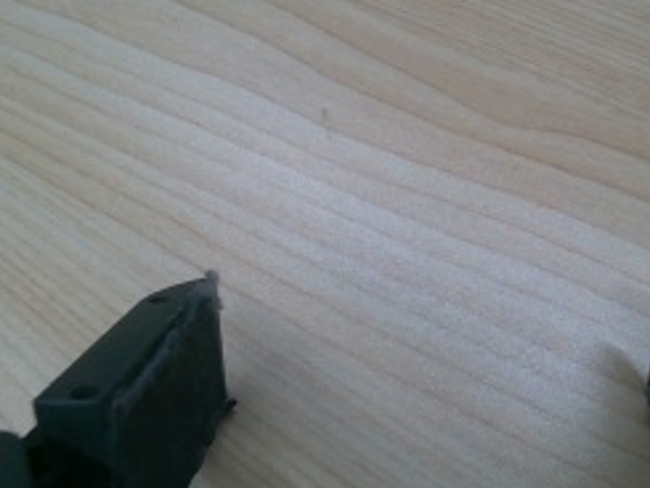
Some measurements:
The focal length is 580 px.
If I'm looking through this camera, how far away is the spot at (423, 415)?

12.1 centimetres

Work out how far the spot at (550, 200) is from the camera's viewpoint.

14.2 centimetres

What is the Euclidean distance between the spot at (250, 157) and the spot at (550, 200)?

7.9 centimetres

